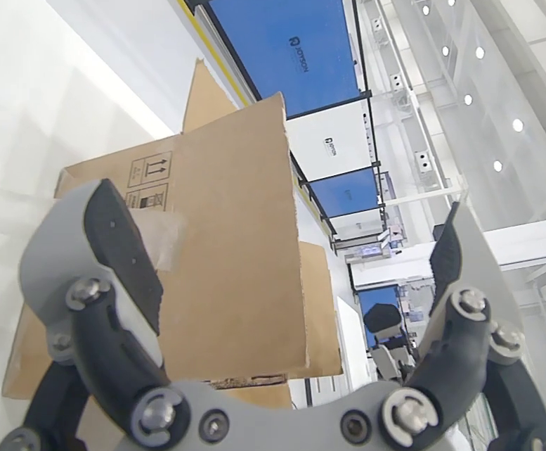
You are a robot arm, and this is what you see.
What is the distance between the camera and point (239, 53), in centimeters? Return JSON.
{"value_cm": 264.3}
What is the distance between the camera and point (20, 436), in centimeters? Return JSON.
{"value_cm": 7.2}
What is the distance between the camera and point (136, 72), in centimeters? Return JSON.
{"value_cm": 155.7}
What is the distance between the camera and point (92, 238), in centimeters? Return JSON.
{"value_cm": 9.1}
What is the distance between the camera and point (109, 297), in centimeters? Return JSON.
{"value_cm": 8.1}
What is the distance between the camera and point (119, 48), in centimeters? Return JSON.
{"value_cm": 145.6}
